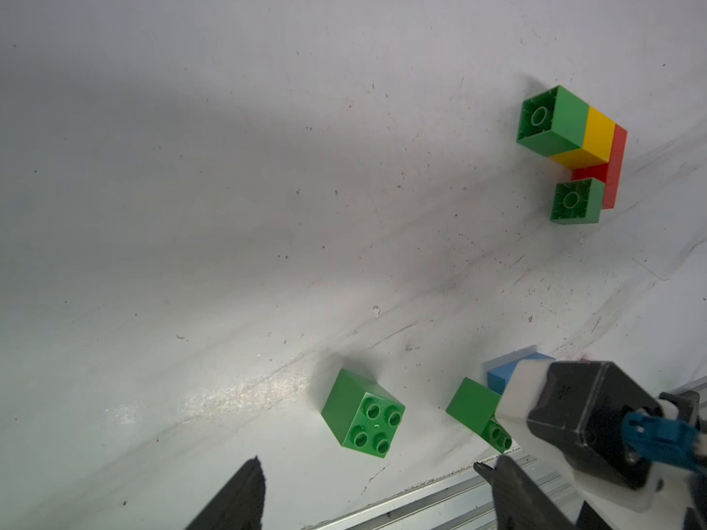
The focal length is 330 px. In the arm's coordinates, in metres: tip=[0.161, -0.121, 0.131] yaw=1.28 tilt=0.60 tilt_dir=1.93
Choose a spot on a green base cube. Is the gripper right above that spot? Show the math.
Green base cube: pixel (363, 413)
Where the gripper would land: (272, 354)
Gap right in the image ≈ 0.042 m
Gap up in the image ≈ -0.027 m
Image right, in the arm's axes = (cos(yaw), sin(yaw)) = (cos(1.28), sin(1.28)) = (0.287, 0.958)
Image up, in the arm's axes = (-sin(yaw), cos(yaw)) = (-0.958, 0.287)
Move = gap right · image right + gap up · image up = 0.042 · (0.287, 0.958) + (-0.027) · (-0.958, 0.287) = (0.038, 0.032) m
Goal = tip + move = (0.161, -0.121) + (0.038, 0.032) = (0.199, -0.089) m
Length of the move = √(0.038² + 0.032²) = 0.050 m
Lined up (within 0.02 m)? 0.050 ≥ 0.02, so no
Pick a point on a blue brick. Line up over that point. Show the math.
Blue brick: pixel (499, 370)
Where the gripper would land: (272, 354)
Gap right in the image ≈ 0.189 m
Gap up in the image ≈ -0.039 m
Image right, in the arm's axes = (cos(yaw), sin(yaw)) = (cos(1.28), sin(1.28)) = (0.287, 0.958)
Image up, in the arm's axes = (-sin(yaw), cos(yaw)) = (-0.958, 0.287)
Move = gap right · image right + gap up · image up = 0.189 · (0.287, 0.958) + (-0.039) · (-0.958, 0.287) = (0.092, 0.170) m
Goal = tip + move = (0.161, -0.121) + (0.092, 0.170) = (0.253, 0.049) m
Length of the move = √(0.092² + 0.170²) = 0.193 m
Lined up to begin with (within 0.02 m)? 0.193 ≥ 0.02, so no
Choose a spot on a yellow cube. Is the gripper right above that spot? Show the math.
Yellow cube: pixel (592, 154)
Where the gripper would land: (272, 354)
Gap right in the image ≈ 0.252 m
Gap up in the image ≈ 0.130 m
Image right, in the arm's axes = (cos(yaw), sin(yaw)) = (cos(1.28), sin(1.28)) = (0.287, 0.958)
Image up, in the arm's axes = (-sin(yaw), cos(yaw)) = (-0.958, 0.287)
Move = gap right · image right + gap up · image up = 0.252 · (0.287, 0.958) + 0.130 · (-0.958, 0.287) = (-0.052, 0.279) m
Goal = tip + move = (0.161, -0.121) + (-0.052, 0.279) = (0.109, 0.158) m
Length of the move = √((-0.052)² + 0.279²) = 0.284 m
Lined up (within 0.02 m)? 0.284 ≥ 0.02, so no
